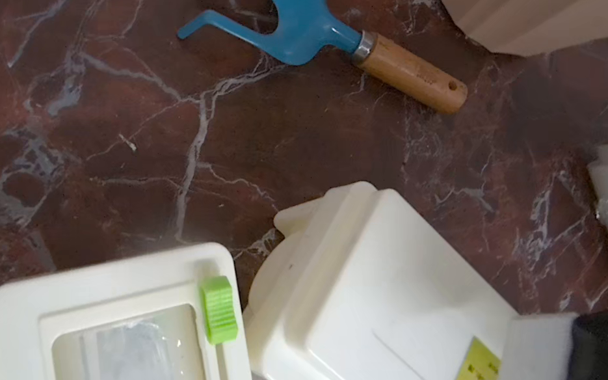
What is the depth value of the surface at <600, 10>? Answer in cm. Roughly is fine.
Somewhere near 31 centimetres.

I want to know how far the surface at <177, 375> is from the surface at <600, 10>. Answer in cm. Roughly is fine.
approx 31 centimetres

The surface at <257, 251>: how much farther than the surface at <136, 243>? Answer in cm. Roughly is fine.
4 centimetres.

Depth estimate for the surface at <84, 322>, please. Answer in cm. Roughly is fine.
Depth: 14 centimetres.

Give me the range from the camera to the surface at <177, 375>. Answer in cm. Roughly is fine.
Close to 16 centimetres.

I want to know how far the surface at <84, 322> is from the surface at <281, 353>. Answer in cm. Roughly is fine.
8 centimetres

